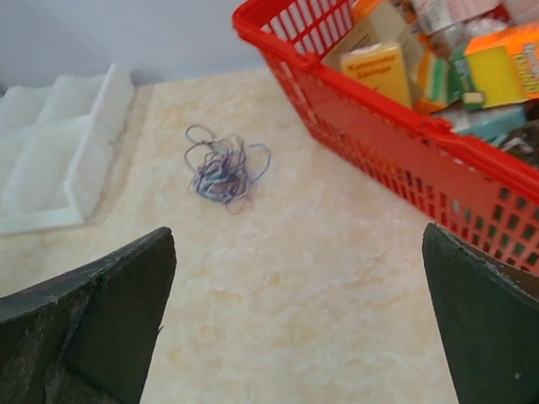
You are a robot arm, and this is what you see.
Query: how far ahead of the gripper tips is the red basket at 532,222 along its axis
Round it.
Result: 4 inches in the pointing direction.
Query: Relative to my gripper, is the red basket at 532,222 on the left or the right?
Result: Easy: right.
